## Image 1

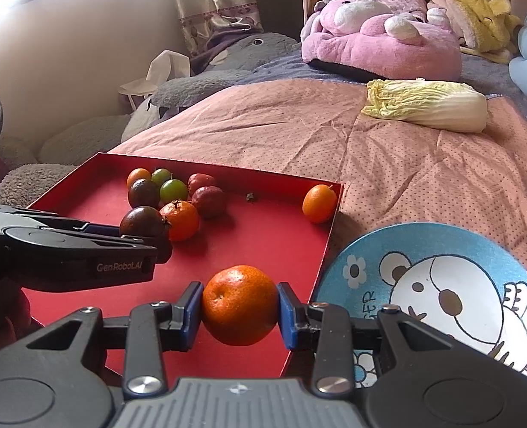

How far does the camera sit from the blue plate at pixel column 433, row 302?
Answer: 23.1 centimetres
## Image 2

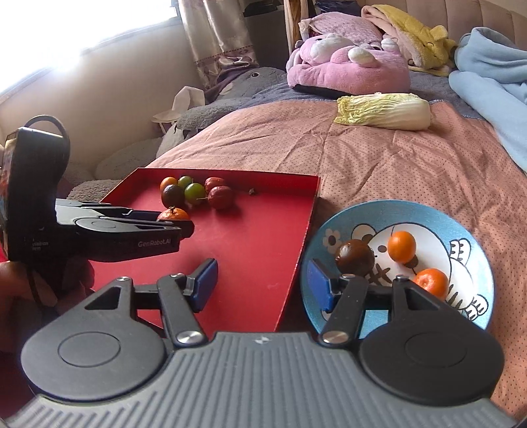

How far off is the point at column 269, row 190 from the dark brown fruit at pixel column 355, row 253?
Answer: 16.7 centimetres
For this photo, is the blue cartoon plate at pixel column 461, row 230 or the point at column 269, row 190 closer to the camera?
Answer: the blue cartoon plate at pixel column 461, row 230
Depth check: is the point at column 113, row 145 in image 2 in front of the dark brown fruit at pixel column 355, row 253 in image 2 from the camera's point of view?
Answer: nope
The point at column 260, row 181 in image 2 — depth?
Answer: 34.6 centimetres
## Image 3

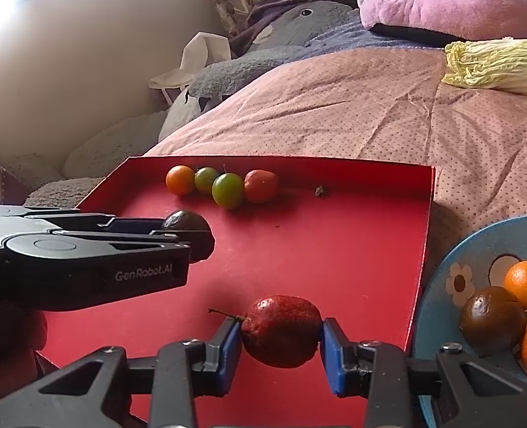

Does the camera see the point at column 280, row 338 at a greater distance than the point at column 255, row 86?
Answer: nope
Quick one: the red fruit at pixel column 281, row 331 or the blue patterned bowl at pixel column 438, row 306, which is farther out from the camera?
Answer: the blue patterned bowl
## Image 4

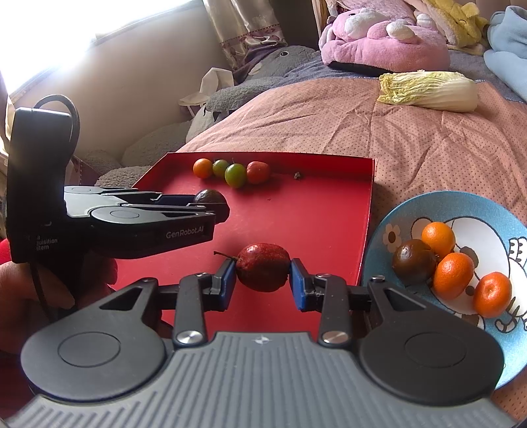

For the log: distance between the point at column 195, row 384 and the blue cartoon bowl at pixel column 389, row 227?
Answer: 21.6 centimetres
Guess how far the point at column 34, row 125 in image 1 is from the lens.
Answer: 97.6 centimetres
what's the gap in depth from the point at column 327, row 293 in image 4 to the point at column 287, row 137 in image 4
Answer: 31.7 centimetres
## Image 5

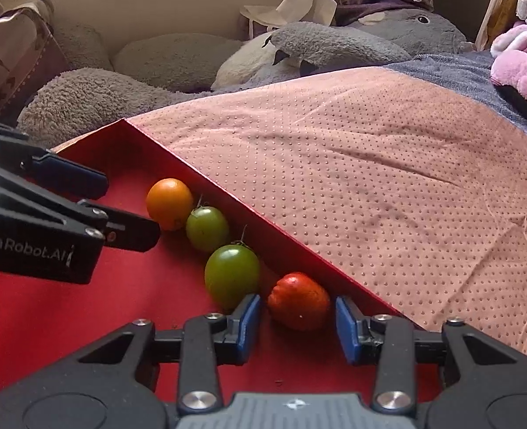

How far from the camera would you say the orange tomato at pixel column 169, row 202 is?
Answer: 19.1 centimetres
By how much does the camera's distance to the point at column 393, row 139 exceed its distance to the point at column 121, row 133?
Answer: 4.0 centimetres
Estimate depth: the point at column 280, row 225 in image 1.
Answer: 31.1 centimetres
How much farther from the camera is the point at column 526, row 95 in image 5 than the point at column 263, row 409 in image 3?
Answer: 14.5 centimetres
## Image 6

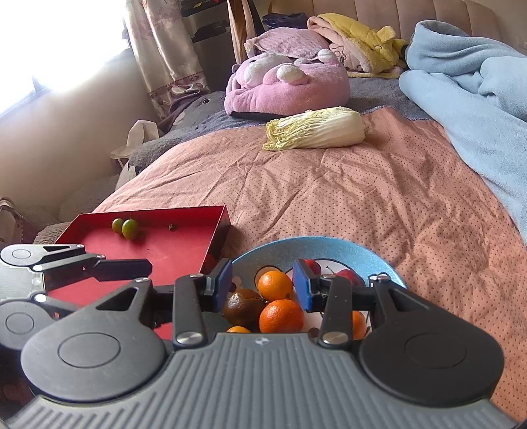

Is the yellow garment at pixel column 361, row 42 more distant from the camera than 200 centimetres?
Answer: nope
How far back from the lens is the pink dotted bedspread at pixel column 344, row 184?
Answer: 35.9 centimetres
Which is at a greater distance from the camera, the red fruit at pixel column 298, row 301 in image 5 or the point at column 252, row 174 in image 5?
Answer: the point at column 252, row 174 in image 5
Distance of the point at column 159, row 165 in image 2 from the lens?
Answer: 48.4 centimetres
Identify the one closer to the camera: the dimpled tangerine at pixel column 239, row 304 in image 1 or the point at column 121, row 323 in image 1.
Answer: the point at column 121, row 323 in image 1
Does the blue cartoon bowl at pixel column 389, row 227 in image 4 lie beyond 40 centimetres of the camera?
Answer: nope
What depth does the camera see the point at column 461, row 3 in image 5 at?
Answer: 96.3 centimetres
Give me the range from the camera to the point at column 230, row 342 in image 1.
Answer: 12.1 centimetres
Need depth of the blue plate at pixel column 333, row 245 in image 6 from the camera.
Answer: 25.5 centimetres
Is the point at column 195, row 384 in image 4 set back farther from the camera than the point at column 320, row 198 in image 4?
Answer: nope
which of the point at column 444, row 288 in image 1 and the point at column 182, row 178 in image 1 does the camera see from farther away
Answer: the point at column 182, row 178 in image 1
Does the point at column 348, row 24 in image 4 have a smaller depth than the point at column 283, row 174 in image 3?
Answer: nope
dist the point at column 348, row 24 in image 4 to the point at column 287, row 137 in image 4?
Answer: 43.0 centimetres
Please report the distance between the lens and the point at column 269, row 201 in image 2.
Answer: 33.7 centimetres
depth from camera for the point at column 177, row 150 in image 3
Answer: 46.2 centimetres
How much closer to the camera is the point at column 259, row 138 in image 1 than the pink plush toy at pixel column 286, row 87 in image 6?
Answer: 8.4 centimetres
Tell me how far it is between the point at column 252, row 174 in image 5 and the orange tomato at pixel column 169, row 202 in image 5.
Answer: 7.6 centimetres
